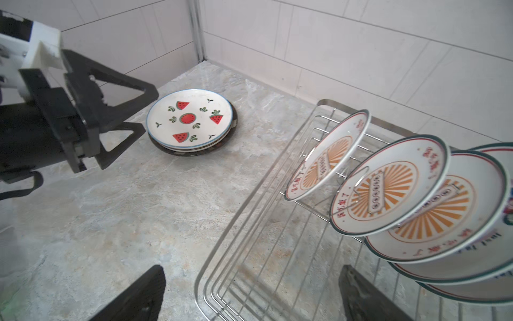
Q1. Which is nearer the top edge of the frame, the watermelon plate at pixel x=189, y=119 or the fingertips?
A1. the watermelon plate at pixel x=189, y=119

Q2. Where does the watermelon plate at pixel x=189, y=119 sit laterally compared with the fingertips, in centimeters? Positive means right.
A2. -14

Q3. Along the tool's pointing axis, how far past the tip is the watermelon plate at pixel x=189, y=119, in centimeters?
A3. 40

